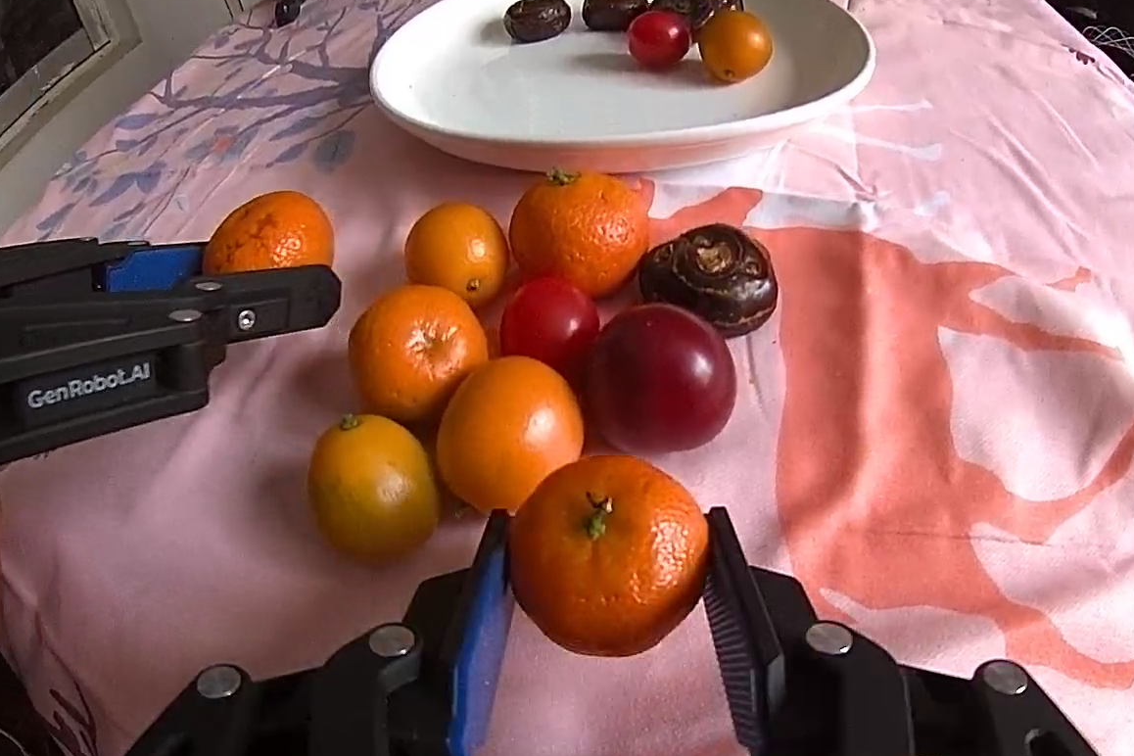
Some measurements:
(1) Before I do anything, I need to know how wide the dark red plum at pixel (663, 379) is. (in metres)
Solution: The dark red plum at pixel (663, 379): about 0.040 m.
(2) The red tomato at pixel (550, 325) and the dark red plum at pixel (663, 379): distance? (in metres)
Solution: I'd say 0.039 m.
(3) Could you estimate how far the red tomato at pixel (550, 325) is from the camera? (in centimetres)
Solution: Maybe 16.5 cm.
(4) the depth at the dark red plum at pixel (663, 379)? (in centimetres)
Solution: Maybe 14.4 cm.
